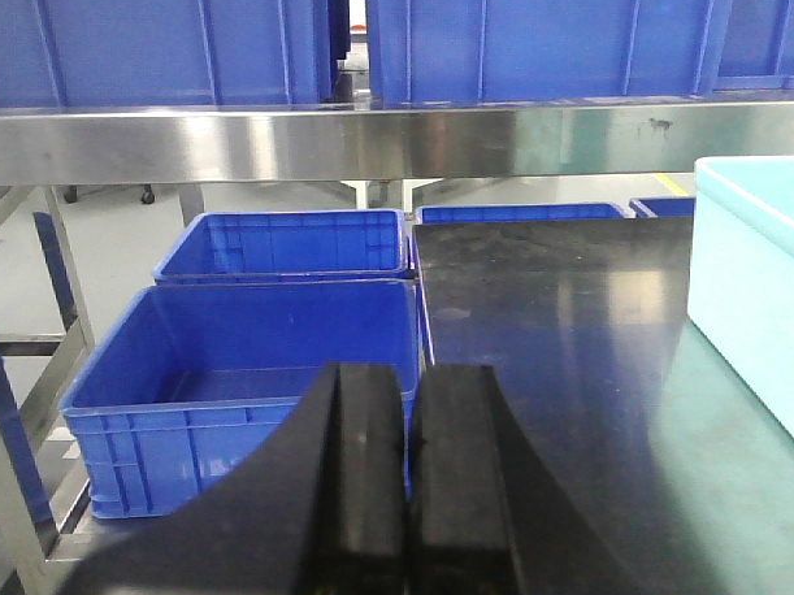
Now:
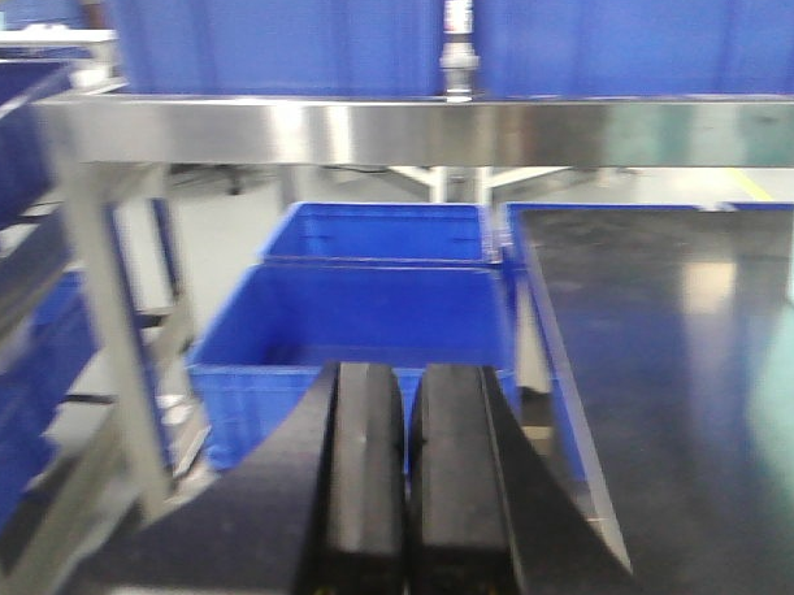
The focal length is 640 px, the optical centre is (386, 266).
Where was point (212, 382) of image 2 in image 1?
[92, 425]
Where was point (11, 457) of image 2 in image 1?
out of view
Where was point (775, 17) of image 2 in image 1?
[671, 16]
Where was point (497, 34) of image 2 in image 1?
[387, 36]
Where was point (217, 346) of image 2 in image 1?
[100, 382]
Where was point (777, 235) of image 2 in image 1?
[675, 244]
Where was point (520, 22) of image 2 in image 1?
[409, 22]
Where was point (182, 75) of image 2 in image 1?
[28, 82]
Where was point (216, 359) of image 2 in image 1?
[96, 398]
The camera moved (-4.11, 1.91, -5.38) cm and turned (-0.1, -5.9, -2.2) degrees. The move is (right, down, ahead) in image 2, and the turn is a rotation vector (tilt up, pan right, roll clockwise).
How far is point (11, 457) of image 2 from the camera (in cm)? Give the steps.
In image 1: out of view, so can't triangulate
Depth by eye: about 104.0 cm
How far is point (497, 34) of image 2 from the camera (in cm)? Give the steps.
In image 1: (387, 36)
Lens distortion: small
Without the rotation = (387, 36) rotated by (0.1, 5.9, 2.2) degrees = (462, 35)
Parallax in x = 462 - 497 = -35 px
Pixels from centre = 462 - 386 = 76 px
Depth = (focal length * move right - pixels from centre * move ahead) / parallax = (640 * (-4.11) - 76 * (-5.38)) / (-35) = (-2630.4 - (-408.88)) / (-35) = -2221.52 / (-35) = 63.5 cm
